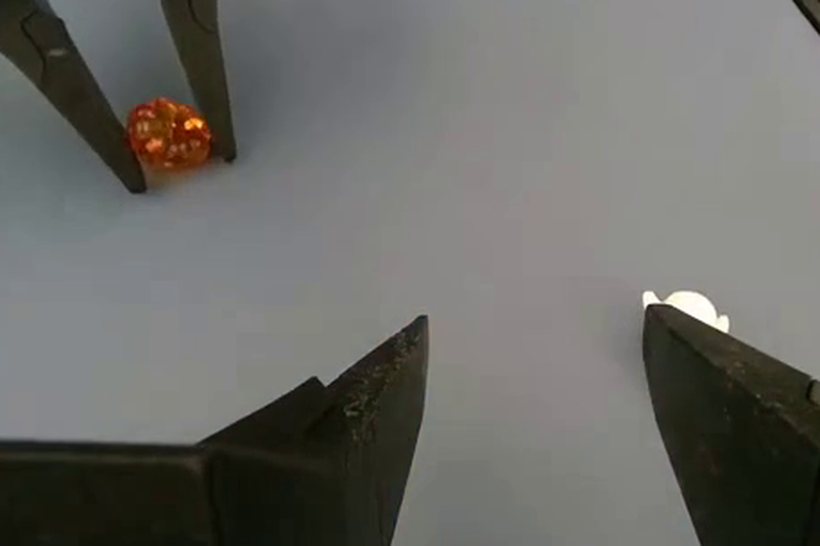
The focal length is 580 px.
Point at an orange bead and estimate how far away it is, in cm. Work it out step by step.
Position in the image: (169, 133)
Edges: (169, 101), (169, 169)
Size in pixels = 169 - 101 = 68 px
Physical size ≈ 2.1 cm
Distance from the camera = focal length × physical size / size in pixels = 580 × 2.1 / 68 = 17.9 cm
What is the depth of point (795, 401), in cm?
6.7
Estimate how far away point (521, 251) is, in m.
0.170
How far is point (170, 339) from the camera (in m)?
0.152
